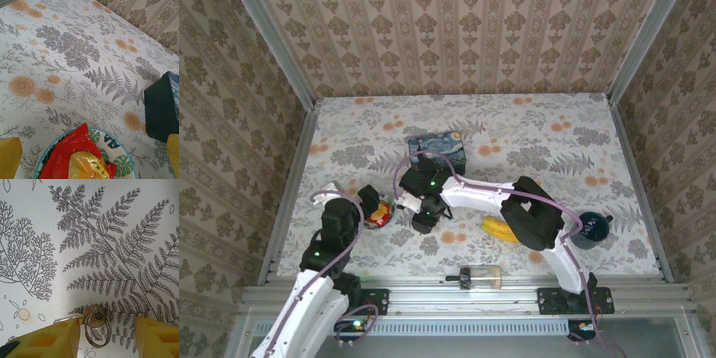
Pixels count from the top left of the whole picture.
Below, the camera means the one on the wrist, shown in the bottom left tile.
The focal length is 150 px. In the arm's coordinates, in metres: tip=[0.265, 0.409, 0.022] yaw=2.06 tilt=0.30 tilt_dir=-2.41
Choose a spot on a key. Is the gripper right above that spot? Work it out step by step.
Key: pixel (94, 315)
Spot straight below the gripper: (107, 319)
Error right in the image ≈ -0.009 m
Error up in the image ≈ 0.004 m
Image right, in the arm's axes = (cos(yaw), sin(yaw)) = (cos(2.06), sin(2.06)) = (-0.470, 0.883)
Image up, in the arm's axes = (-sin(yaw), cos(yaw)) = (-0.883, -0.470)
Move = error right * image right + error up * image up = -0.009 * (-0.470, 0.883) + 0.004 * (-0.883, -0.470) = (0.001, -0.010) m
Goal = tip + move = (0.265, 0.409) + (0.001, -0.010) = (0.266, 0.399) m
Distance to move = sqrt(0.001^2 + (-0.010)^2) = 0.010 m
Lined up (within 0.02 m)? 0.010 < 0.02, so yes
